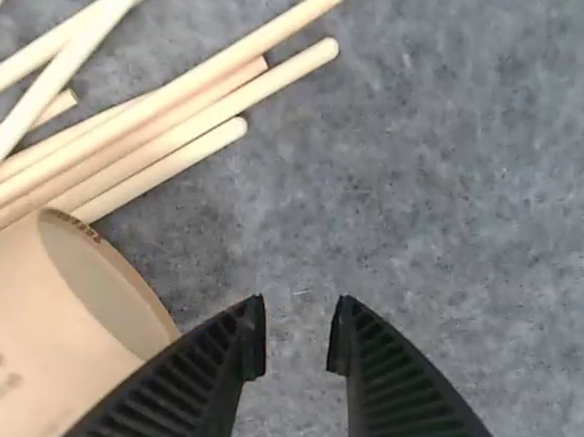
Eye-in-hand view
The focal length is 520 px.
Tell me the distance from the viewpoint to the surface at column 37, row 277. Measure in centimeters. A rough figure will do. ~10 cm
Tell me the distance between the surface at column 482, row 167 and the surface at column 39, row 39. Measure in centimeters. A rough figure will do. ~12 cm
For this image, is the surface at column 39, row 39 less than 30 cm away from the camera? yep
